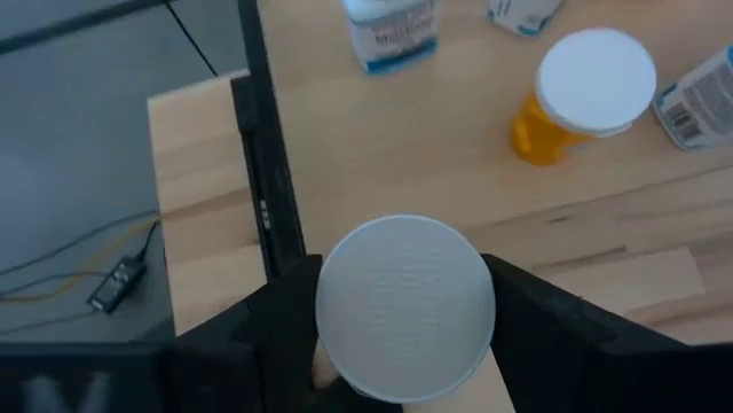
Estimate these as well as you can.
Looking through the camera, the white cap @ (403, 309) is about 9.2cm away.
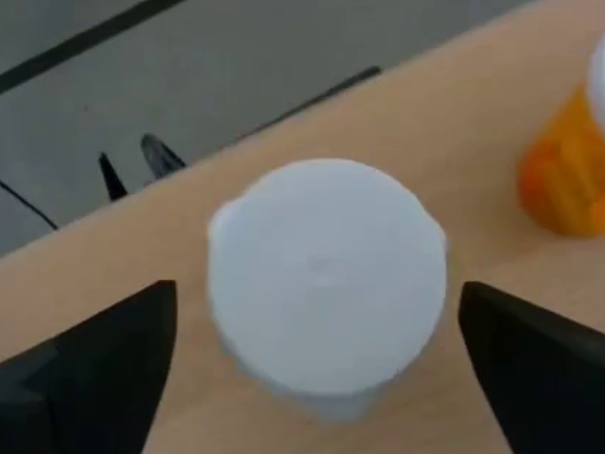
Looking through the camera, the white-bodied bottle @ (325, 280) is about 7.7cm away.
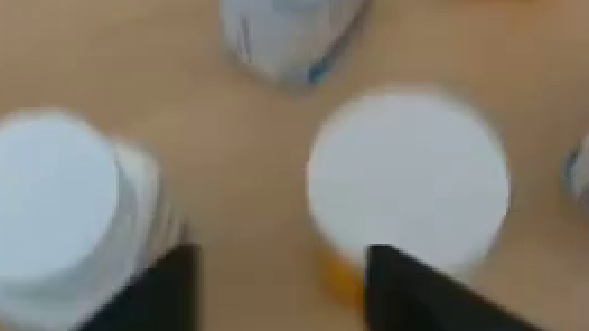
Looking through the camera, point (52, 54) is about 25.8cm away.
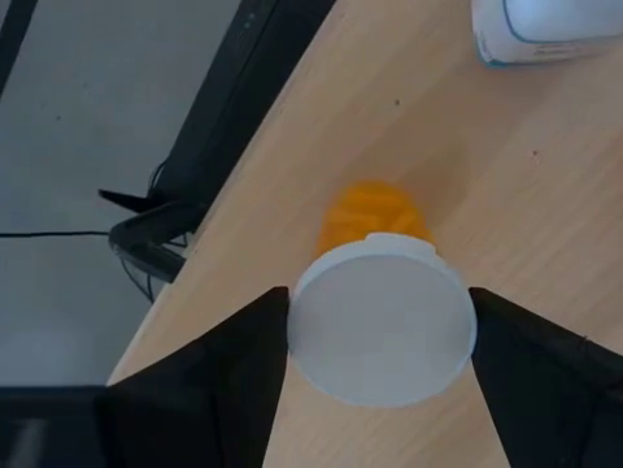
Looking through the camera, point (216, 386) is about 6.1cm away.
